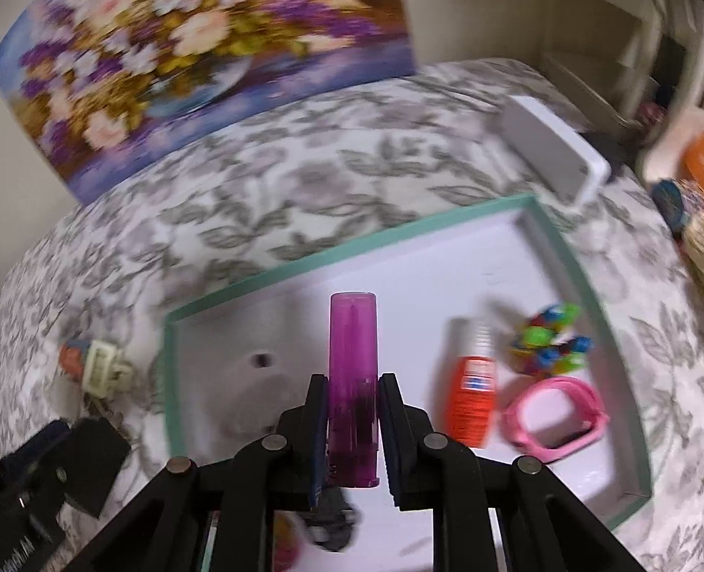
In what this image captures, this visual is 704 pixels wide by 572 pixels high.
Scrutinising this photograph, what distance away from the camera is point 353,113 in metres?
0.310

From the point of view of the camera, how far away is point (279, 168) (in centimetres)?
28.9

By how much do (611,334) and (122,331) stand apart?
402 mm

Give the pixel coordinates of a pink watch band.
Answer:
(558, 419)

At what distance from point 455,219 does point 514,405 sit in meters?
0.125

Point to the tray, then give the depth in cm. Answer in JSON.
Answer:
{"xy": [350, 249], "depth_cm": 20.3}

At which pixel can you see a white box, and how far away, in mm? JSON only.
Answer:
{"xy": [553, 157], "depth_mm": 206}

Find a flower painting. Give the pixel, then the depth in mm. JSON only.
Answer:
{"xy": [198, 56], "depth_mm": 271}

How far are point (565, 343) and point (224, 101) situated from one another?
0.435m

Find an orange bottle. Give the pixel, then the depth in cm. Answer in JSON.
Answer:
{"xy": [469, 391], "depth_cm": 15.2}

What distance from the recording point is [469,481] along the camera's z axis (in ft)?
0.196

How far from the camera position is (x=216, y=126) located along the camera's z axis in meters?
0.356

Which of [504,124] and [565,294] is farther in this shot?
[504,124]

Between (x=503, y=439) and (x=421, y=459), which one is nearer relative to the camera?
(x=421, y=459)

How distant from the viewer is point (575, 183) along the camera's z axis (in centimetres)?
19.3

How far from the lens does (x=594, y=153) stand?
177mm

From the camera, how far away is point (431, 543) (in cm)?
13.3

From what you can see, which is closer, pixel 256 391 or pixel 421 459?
pixel 421 459

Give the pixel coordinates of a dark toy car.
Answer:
(332, 523)

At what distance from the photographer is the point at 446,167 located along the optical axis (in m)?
0.252

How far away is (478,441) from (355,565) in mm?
109

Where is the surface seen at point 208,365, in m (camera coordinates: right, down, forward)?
(-0.108, 0.058, 0.210)

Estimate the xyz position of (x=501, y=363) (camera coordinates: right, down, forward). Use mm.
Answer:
(93, 47, 173)
